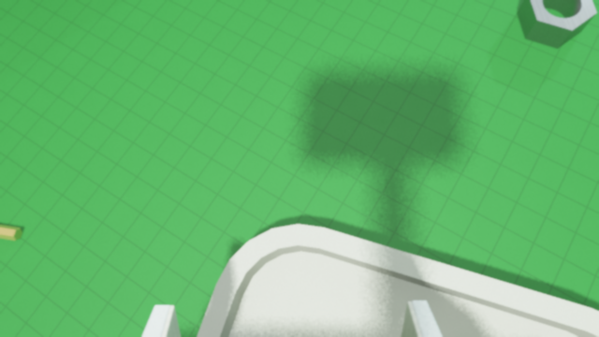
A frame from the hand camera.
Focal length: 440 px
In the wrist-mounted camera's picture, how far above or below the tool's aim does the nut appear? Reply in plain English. The nut is 0.050 m up.
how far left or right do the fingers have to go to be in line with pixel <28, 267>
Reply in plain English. Probably 0.111 m to the left.
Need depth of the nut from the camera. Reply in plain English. 0.193 m, roughly.
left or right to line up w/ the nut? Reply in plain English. right
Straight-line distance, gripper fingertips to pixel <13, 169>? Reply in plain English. roughly 0.160 m
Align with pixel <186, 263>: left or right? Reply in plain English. Left, as far as I can tell.
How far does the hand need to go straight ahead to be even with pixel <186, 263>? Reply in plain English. Around 0.056 m to go.
